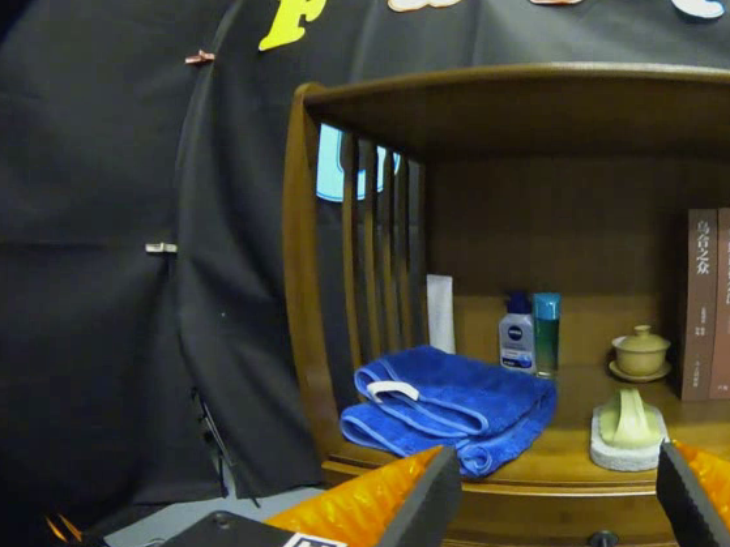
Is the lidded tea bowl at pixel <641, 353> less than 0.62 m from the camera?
Yes.
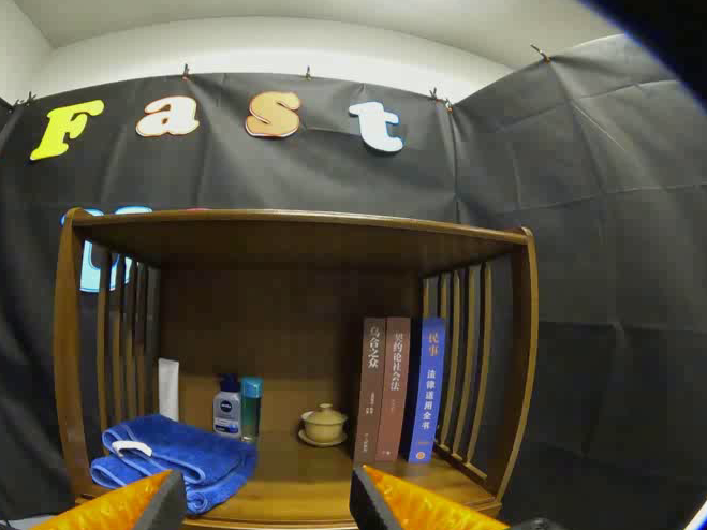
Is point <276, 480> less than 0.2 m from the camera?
No.
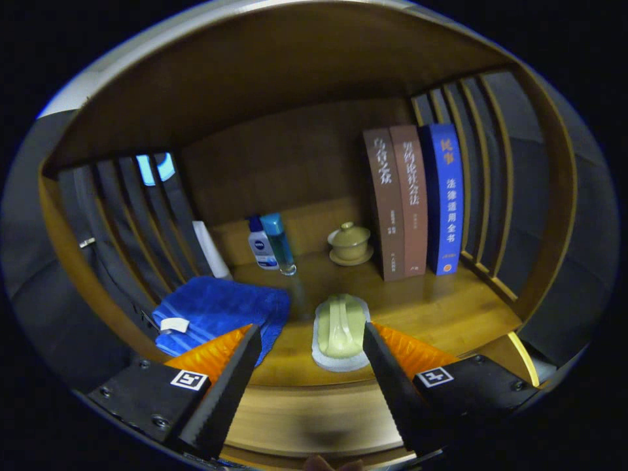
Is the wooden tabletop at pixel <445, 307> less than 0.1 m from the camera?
No.
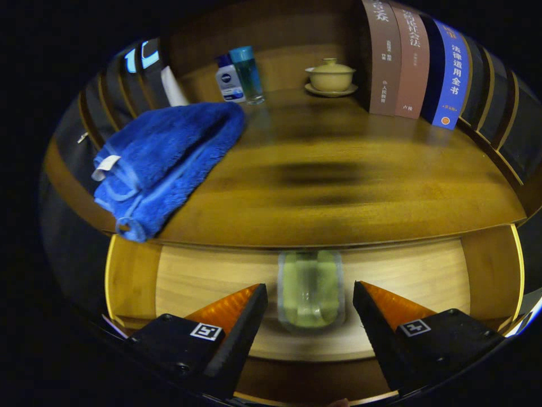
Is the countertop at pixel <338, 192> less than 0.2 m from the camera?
Yes.
